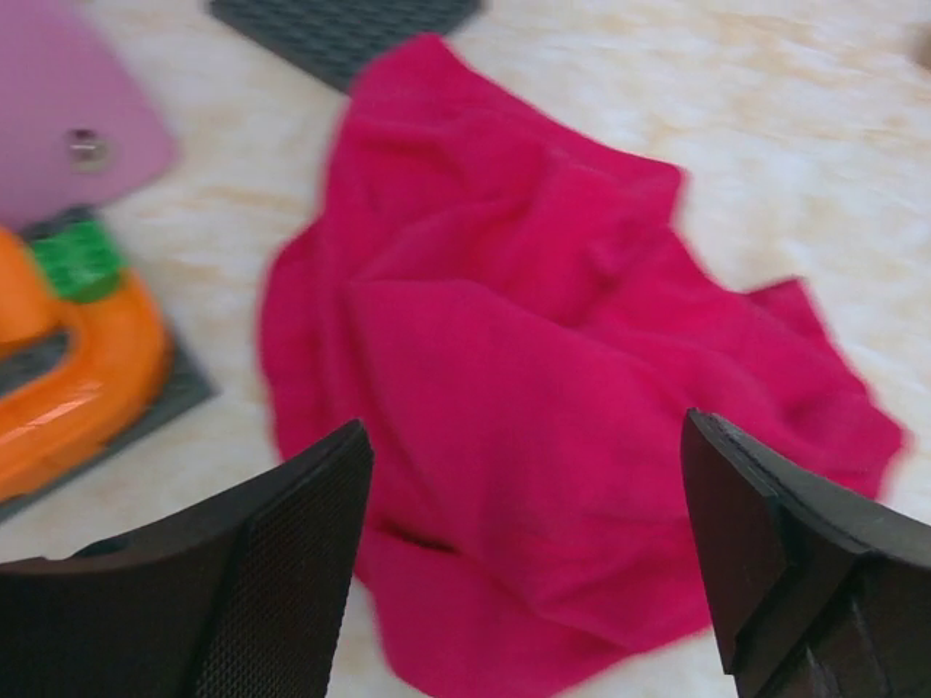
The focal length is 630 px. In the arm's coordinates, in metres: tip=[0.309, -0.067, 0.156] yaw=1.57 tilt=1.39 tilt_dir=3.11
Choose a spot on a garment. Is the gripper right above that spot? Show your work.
Garment: at (499, 319)
Where the gripper would land: (500, 521)
Gap right in the picture ≈ -0.004 m
Gap up in the picture ≈ 0.070 m
Picture right, in the arm's axes = (cos(yaw), sin(yaw)) = (cos(1.57), sin(1.57)) = (0.001, 1.000)
Picture up, in the arm's axes = (-sin(yaw), cos(yaw)) = (-1.000, 0.001)
Move = gap right * picture right + gap up * picture up = -0.004 * (0.001, 1.000) + 0.070 * (-1.000, 0.001) = (-0.070, -0.004) m
Target = tip + move = (0.309, -0.067) + (-0.070, -0.004) = (0.239, -0.071) m
Length of the move = sqrt((-0.070)^2 + (-0.004)^2) = 0.070 m
Lined up (within 0.02 m)? 0.070 >= 0.02, so no
